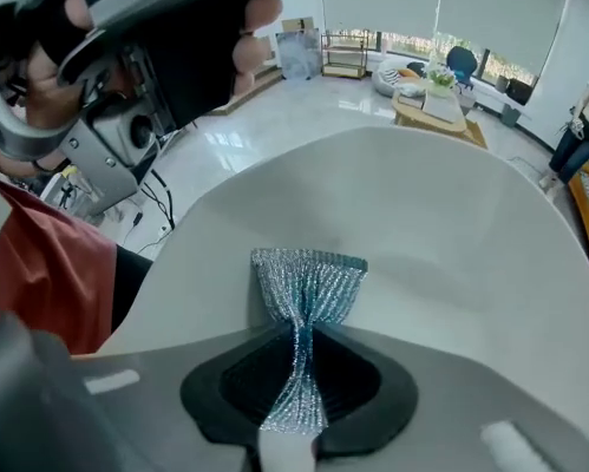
front-most of pixel 294,84, pixel 386,122 ... pixel 386,122
pixel 329,80 distance from lens ... 7.3 ft
closer: pixel 371,89 or pixel 267,85 ... pixel 371,89
sensor-to-pixel 244,152 distance ... 5.4 ft
viewer distance to pixel 388,91 ... 5.8 ft
